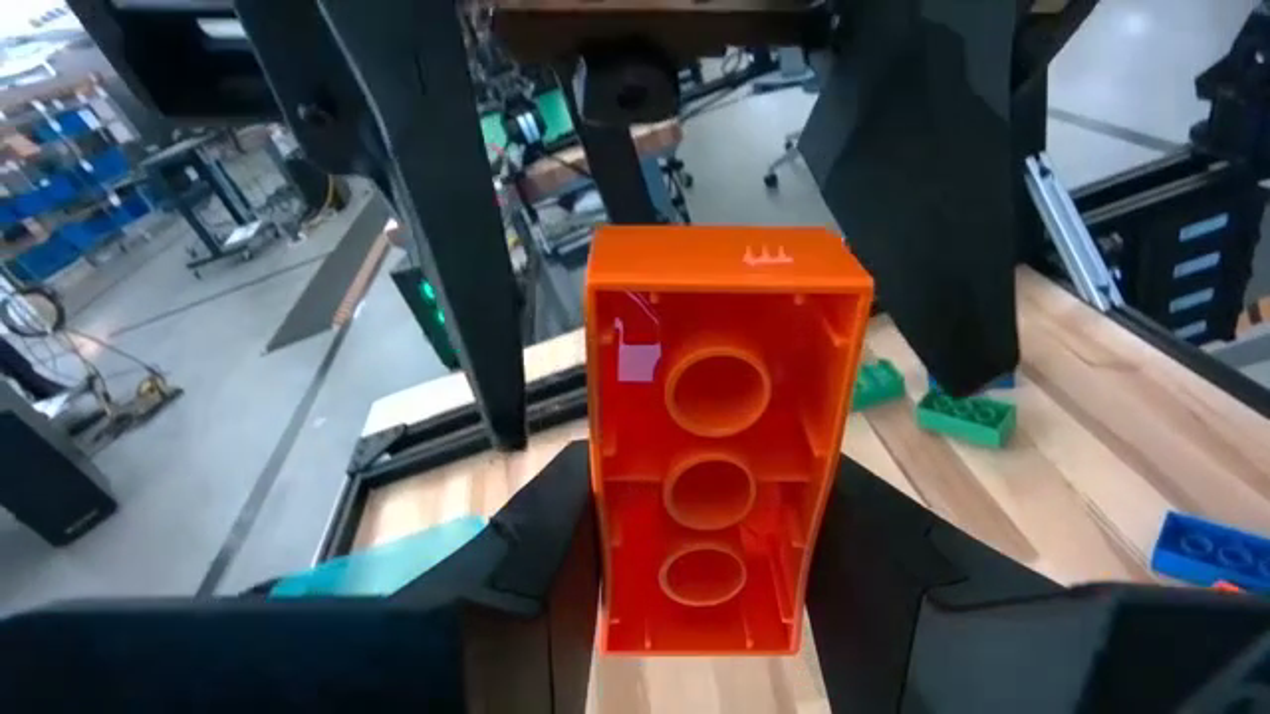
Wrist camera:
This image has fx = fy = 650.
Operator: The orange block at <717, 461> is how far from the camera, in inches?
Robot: About 3.5 in
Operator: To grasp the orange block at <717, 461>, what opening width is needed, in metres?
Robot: About 0.032 m
